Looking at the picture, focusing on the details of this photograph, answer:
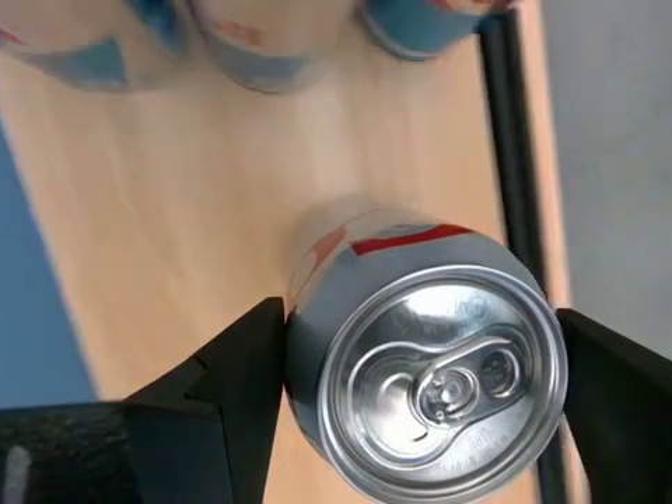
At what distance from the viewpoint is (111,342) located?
0.20m

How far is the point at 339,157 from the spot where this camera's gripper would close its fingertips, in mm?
115

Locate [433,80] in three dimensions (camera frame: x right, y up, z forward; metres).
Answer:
(0.044, 0.078, 0.202)

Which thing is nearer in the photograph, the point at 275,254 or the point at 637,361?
the point at 637,361

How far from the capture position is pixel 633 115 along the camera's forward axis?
1090 millimetres

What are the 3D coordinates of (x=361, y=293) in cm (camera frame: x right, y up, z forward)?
(0.5, -0.8, 8.4)

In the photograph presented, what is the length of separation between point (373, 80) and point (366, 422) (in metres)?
0.16

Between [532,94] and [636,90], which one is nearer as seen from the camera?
[532,94]

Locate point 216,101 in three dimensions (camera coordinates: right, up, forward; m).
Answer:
(-0.049, 0.062, 0.193)

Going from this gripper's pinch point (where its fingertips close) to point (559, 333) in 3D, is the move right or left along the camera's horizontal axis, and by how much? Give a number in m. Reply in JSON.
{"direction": "right", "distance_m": 0.023}

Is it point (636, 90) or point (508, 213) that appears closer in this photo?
point (508, 213)

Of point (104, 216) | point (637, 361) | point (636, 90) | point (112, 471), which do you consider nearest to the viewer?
point (112, 471)

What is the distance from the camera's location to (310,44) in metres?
0.13

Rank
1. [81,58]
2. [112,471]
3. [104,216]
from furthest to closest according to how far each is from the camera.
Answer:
[104,216]
[81,58]
[112,471]

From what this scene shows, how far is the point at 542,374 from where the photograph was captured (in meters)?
0.09

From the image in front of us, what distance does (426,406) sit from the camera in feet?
0.28

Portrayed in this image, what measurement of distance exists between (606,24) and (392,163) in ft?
3.90

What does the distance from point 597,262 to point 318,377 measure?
124.5cm

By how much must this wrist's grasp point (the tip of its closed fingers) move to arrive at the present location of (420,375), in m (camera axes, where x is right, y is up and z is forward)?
(-0.005, -0.005, -0.022)

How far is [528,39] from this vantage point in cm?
23.1

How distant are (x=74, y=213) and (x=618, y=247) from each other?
4.138 feet

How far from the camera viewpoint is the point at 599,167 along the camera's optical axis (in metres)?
1.09

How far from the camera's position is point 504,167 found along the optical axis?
0.742 feet

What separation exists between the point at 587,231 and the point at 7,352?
3.909 ft

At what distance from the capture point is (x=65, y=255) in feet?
0.65

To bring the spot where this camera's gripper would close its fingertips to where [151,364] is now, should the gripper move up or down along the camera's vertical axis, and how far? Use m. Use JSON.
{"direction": "down", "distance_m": 0.030}

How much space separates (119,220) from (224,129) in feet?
0.19
